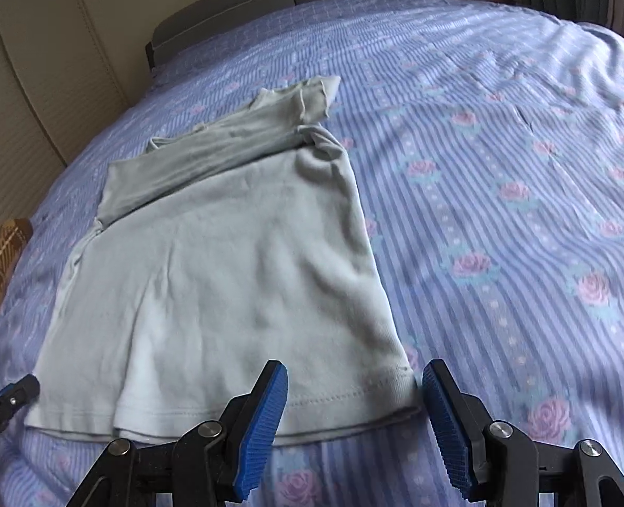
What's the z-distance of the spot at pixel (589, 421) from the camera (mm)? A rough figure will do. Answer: 76 mm.
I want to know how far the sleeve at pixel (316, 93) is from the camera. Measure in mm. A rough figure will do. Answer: 296 mm.
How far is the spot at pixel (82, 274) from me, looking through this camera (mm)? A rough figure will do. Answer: 273 mm.
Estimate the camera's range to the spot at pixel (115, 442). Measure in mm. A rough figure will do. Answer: 66 mm.
